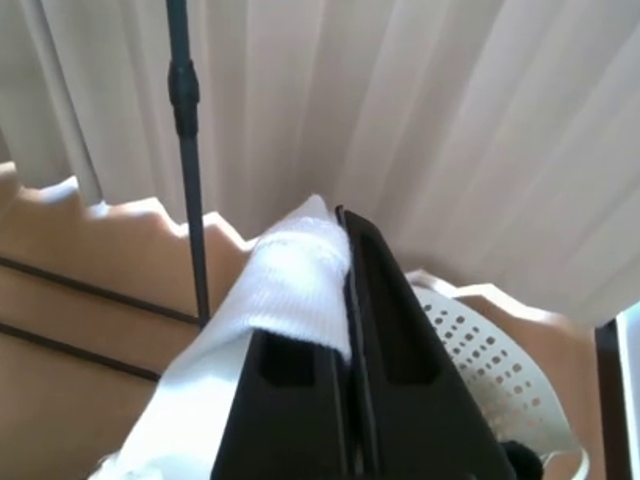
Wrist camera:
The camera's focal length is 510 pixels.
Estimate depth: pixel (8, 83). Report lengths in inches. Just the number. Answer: 44.6
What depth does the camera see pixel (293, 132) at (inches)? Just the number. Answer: 45.0
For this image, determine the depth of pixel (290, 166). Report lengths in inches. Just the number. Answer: 48.6
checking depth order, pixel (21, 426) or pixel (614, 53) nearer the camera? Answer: pixel (614, 53)
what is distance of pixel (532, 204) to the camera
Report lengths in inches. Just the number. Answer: 43.3
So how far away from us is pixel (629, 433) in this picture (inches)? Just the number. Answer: 46.7
